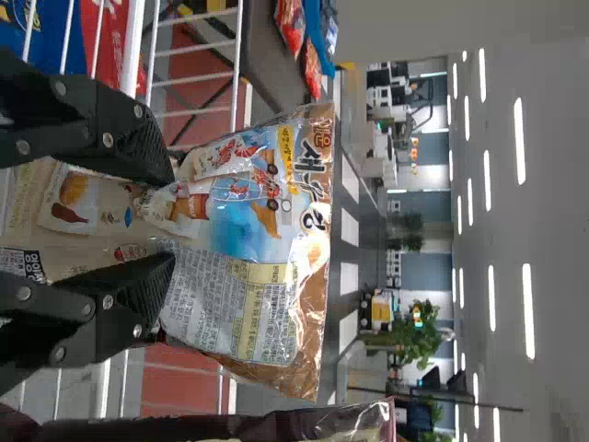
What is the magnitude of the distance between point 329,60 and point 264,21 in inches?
22.26

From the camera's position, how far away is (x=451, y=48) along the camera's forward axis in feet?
6.662

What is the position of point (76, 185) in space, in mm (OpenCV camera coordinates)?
(-98, -15, 160)

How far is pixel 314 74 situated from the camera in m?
1.427

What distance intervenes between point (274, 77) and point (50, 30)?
0.900 m

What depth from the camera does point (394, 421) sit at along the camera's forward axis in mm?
210

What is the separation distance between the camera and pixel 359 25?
1.926 m

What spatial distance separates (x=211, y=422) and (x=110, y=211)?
0.421 ft

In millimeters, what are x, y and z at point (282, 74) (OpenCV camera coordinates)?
(-50, -469, 1171)

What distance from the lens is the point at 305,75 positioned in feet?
4.505

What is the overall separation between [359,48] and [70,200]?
2216 mm

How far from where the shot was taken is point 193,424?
19.8 cm

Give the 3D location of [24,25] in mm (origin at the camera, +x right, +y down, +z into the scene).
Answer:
(-196, -139, 257)

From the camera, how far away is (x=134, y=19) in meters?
0.301

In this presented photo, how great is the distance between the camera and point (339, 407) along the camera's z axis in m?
0.204

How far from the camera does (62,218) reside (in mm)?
160
